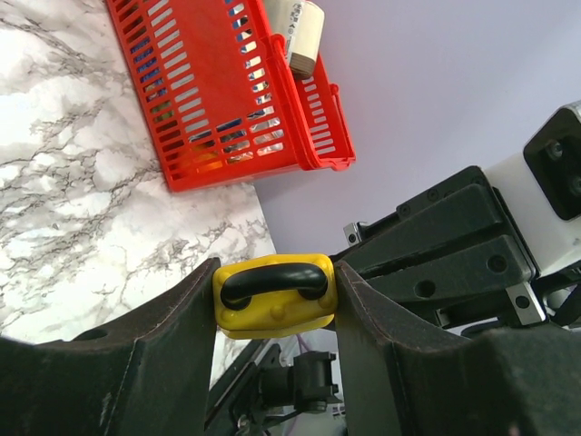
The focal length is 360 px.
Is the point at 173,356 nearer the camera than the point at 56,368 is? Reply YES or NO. NO.
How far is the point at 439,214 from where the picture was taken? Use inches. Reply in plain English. The range from the camera to the point at 439,214 is 6.8 inches.
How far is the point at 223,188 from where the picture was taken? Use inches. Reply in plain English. The distance from the camera to the point at 223,188 is 27.1 inches.
